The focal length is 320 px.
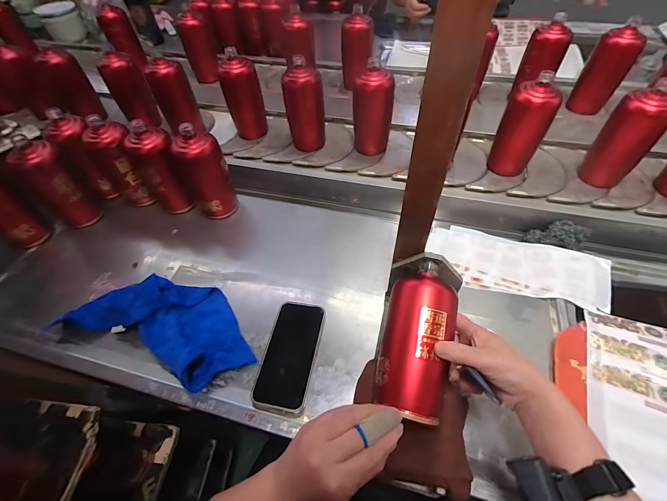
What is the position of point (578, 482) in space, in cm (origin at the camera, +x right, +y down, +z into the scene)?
(22.3, 21.1, 29.0)

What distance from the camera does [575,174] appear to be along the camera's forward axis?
0.66 m

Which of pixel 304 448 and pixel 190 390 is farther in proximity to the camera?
pixel 190 390

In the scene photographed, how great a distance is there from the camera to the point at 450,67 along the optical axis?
257 mm

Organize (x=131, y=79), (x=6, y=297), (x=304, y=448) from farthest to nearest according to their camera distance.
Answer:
(x=131, y=79)
(x=6, y=297)
(x=304, y=448)

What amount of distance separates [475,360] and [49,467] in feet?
1.52

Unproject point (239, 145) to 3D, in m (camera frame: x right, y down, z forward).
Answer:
(-0.215, -0.241, 0.735)

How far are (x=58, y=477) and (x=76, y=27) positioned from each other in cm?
166.8

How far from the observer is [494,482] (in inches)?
14.79

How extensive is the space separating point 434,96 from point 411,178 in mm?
90

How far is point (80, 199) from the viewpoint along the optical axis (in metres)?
0.61

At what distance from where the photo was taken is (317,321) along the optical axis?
49.8 centimetres

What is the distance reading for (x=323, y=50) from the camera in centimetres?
155.1

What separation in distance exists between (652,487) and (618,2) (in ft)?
7.26

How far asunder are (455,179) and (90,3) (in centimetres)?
143.4

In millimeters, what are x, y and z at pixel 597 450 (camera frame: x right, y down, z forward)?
(250, 190, 303)

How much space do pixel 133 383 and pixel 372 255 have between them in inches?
16.32

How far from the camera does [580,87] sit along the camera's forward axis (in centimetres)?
74.2

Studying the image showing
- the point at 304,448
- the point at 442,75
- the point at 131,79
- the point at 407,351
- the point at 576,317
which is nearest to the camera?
the point at 442,75

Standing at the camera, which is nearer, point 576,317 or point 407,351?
point 407,351

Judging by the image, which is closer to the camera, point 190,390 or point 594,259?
point 190,390

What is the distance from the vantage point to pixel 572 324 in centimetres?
48.7

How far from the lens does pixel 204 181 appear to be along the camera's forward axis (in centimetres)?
58.8
